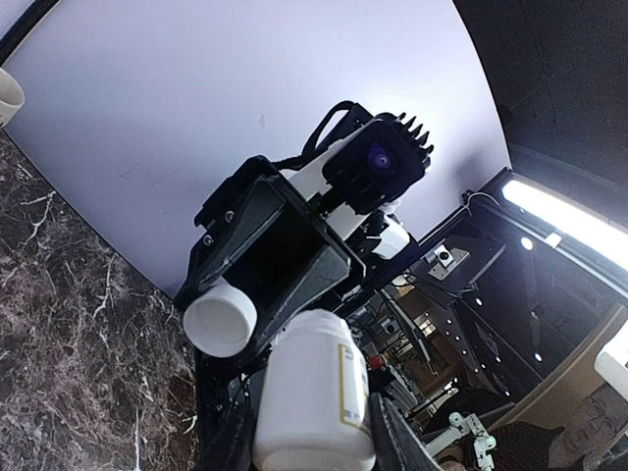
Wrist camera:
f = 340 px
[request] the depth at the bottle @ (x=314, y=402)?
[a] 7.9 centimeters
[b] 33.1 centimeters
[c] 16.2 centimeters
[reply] a
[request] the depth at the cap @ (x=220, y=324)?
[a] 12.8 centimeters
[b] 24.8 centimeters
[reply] a
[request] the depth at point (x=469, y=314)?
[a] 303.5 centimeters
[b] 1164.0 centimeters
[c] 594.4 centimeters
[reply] c
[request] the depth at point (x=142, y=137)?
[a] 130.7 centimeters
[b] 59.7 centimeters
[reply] b
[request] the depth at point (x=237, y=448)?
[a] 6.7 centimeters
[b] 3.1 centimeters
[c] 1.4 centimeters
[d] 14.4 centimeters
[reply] a
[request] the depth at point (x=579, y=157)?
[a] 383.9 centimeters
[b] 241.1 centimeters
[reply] b
